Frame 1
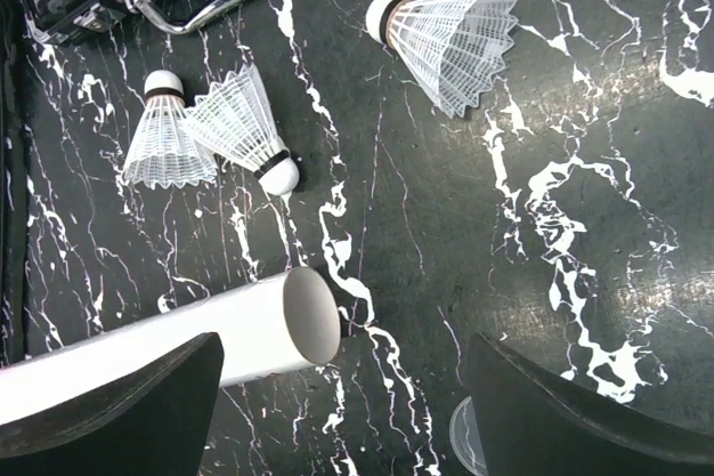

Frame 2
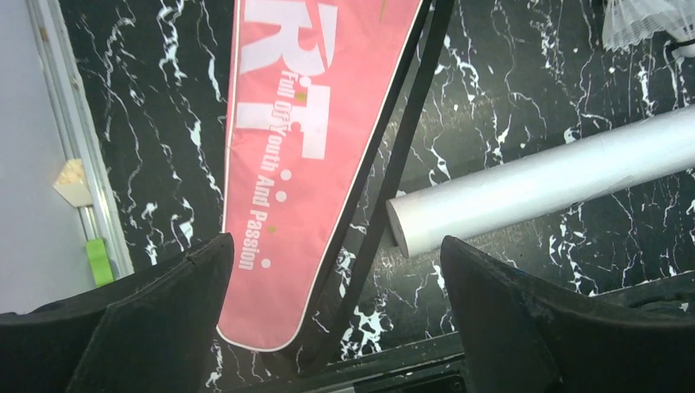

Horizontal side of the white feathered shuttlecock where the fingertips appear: left
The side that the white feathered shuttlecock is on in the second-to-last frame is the left.
